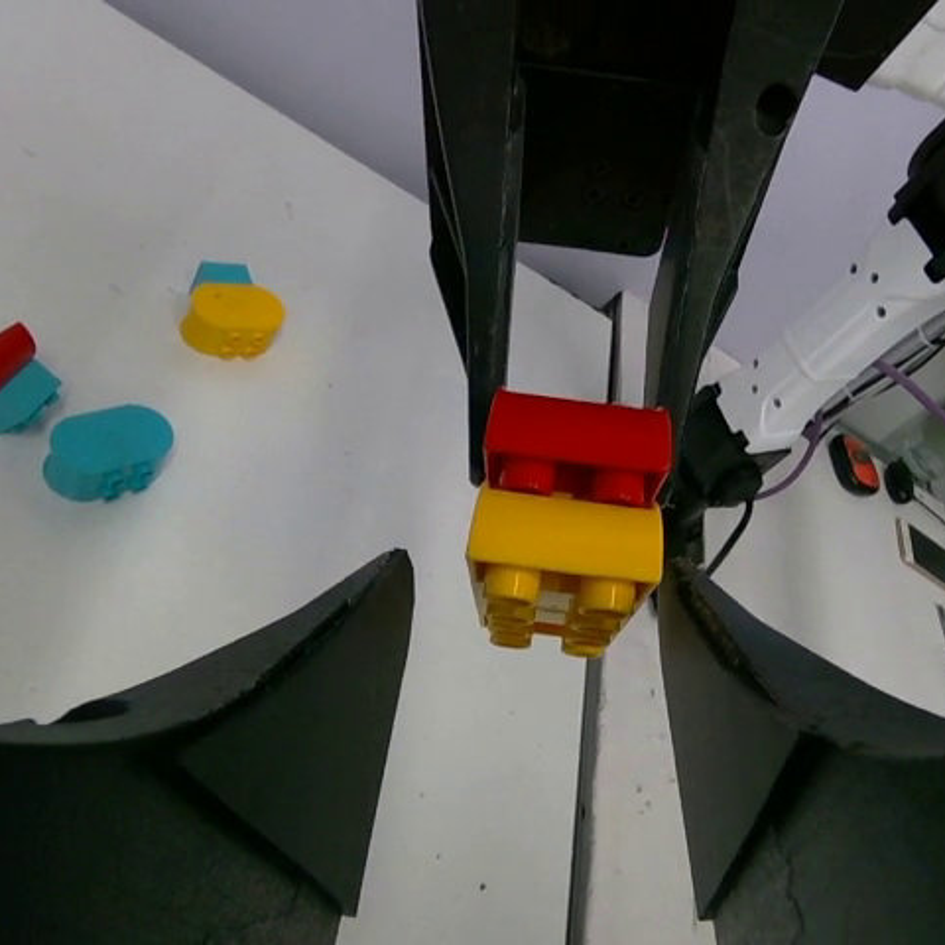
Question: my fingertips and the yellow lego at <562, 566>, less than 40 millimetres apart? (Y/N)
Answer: Y

